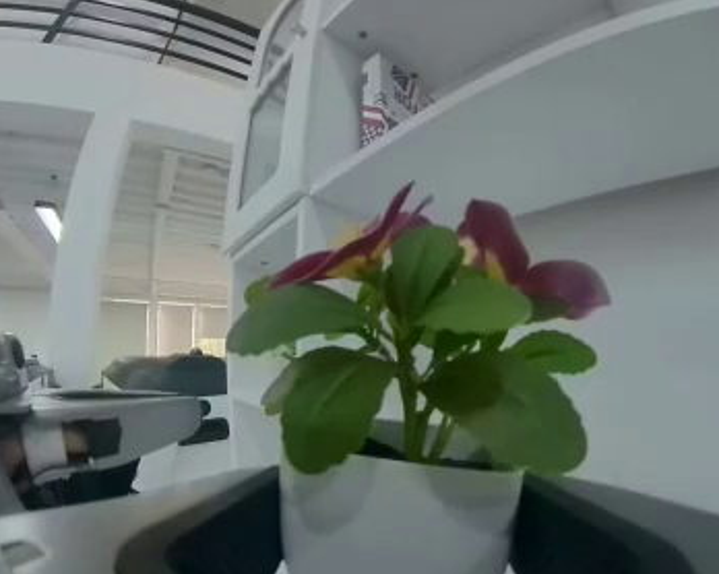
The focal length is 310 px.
The 3D distance between the point at <203, 465> and the point at <629, 426> comes to 107.1 cm.
Out of the point at <269, 531> and the point at <629, 426>, closest to the camera is the point at <269, 531>.
The distance from the camera to the point at <616, 374> is 31.4 cm.
The estimated depth of the point at <548, 60> from the camera is 16.8 cm.
The depth of the point at <203, 465> exceeds that of the point at <230, 490> by 77.4 cm.
The estimated distance from the point at <124, 405> to the point at <230, 490> is 12.1 cm.
